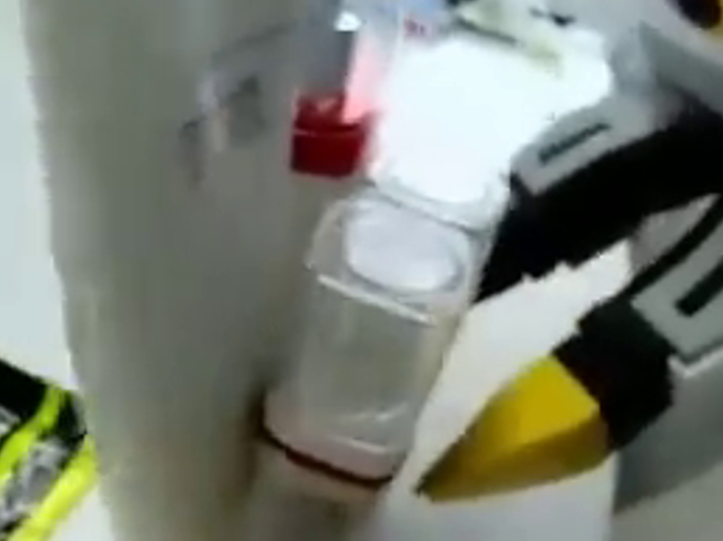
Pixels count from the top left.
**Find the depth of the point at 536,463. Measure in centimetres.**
It's 13 centimetres away.

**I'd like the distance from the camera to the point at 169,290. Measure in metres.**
Roughly 0.07 metres.

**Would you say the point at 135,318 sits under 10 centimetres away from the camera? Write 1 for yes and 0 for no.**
1

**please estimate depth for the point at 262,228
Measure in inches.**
Close to 3 inches.

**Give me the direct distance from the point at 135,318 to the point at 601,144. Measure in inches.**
About 6 inches.

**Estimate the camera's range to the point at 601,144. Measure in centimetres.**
16 centimetres from the camera.

